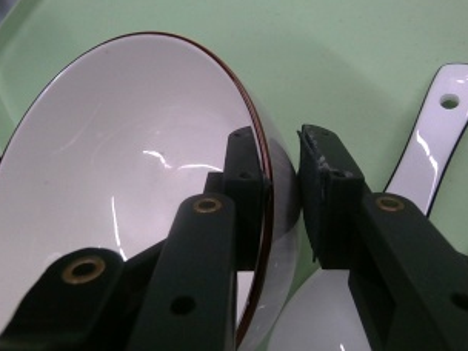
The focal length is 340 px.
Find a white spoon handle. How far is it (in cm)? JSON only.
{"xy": [459, 83], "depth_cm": 11.6}
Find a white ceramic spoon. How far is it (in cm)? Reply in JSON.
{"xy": [319, 325], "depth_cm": 12.0}
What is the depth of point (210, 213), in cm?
7.2
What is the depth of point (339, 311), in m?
0.118
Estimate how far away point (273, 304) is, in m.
0.086
